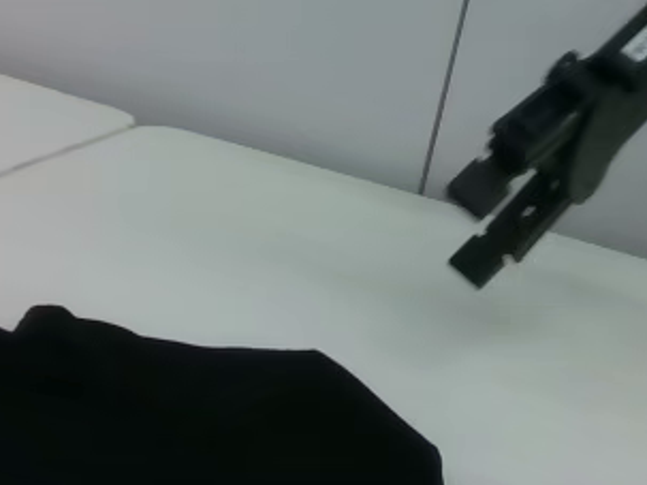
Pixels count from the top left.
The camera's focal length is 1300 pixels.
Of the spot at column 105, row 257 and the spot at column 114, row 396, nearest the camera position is the spot at column 114, row 396.
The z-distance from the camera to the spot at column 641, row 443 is 58 cm.
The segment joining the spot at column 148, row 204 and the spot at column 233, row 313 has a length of 15 cm.
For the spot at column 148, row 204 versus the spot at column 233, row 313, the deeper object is the spot at column 148, row 204.
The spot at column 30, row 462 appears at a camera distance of 45 cm.
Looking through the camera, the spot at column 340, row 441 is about 50 cm away.
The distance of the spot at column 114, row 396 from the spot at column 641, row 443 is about 24 cm.
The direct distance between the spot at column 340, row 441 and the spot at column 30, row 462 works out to 12 cm.
